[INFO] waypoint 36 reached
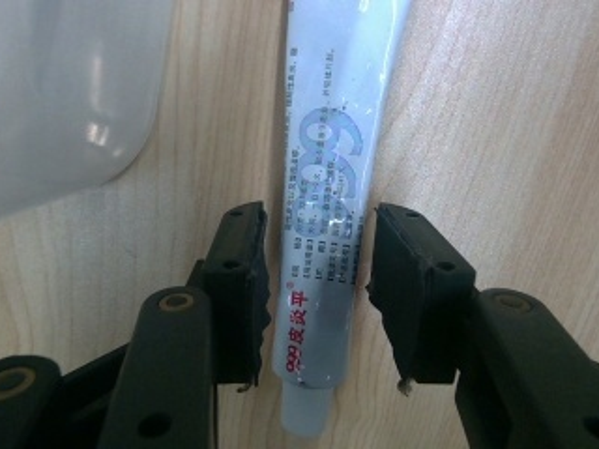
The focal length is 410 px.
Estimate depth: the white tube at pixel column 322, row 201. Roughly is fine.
Somewhere near 10 centimeters.

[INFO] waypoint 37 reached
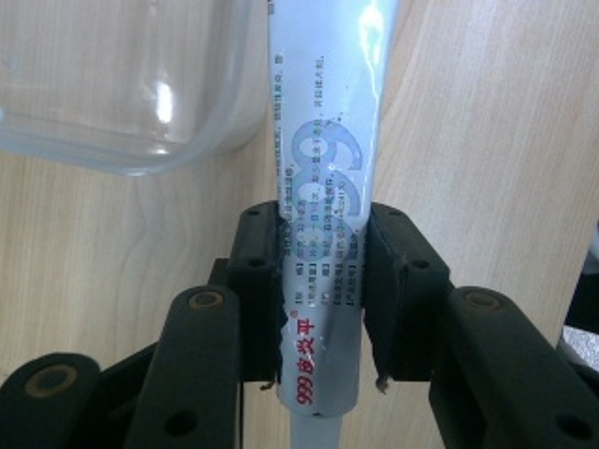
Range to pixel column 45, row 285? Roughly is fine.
Around 25 centimeters.

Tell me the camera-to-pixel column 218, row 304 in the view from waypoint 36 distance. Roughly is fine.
The camera is 7 centimeters from pixel column 218, row 304 in the view from waypoint 36.

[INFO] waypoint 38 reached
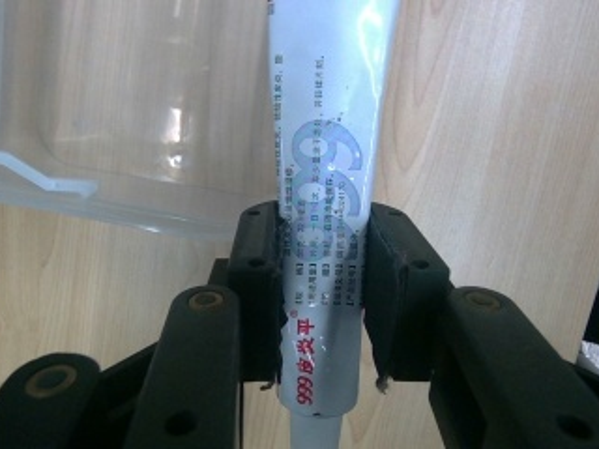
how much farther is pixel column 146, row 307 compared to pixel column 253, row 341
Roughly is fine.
Pixel column 146, row 307 is 20 centimeters farther back.

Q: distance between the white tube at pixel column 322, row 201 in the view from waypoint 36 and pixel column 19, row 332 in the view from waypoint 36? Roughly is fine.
That's roughly 11 centimeters.

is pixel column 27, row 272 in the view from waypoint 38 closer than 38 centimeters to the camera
Yes.

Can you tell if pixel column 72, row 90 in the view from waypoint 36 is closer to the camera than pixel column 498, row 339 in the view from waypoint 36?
No.

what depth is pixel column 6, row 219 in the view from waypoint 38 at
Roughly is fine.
28 centimeters or so.

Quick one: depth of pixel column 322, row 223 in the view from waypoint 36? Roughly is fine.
I'd say 10 centimeters.

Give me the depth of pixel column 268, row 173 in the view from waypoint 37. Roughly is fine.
It's about 23 centimeters away.

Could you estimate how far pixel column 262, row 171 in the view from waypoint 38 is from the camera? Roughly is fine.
It's 26 centimeters away.

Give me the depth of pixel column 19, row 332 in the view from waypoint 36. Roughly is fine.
It's about 13 centimeters away.

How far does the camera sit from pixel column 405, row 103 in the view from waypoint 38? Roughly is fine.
Looks like 24 centimeters.

